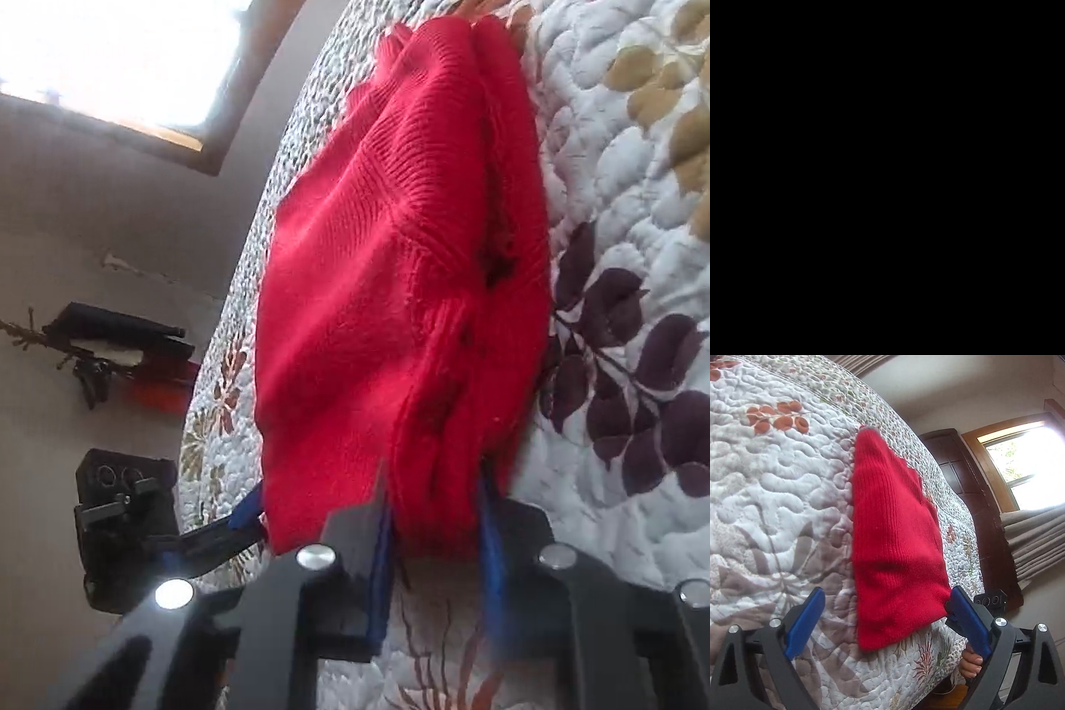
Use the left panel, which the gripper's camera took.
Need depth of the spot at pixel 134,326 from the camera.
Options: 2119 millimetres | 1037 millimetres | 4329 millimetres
2119 millimetres
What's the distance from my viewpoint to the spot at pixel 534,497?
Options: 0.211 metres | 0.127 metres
0.127 metres
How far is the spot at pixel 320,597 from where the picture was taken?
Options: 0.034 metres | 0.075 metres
0.075 metres
